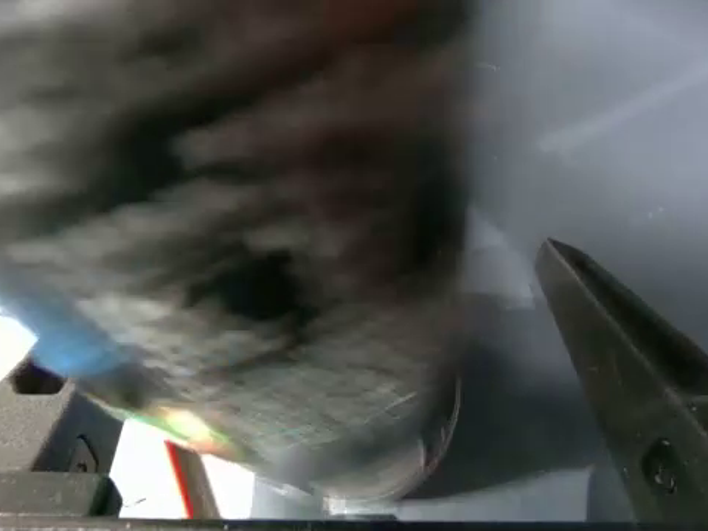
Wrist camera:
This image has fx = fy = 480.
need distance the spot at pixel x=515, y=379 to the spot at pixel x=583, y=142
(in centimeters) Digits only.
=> 11.4
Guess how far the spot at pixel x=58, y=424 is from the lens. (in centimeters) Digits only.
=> 7.1
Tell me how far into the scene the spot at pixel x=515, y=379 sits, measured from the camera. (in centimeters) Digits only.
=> 16.0
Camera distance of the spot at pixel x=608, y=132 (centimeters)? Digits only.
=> 21.5
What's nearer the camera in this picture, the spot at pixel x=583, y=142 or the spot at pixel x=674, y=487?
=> spot at pixel x=674, y=487
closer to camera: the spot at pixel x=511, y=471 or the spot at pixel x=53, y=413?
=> spot at pixel x=53, y=413
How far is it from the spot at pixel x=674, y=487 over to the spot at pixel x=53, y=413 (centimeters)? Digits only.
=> 9.7
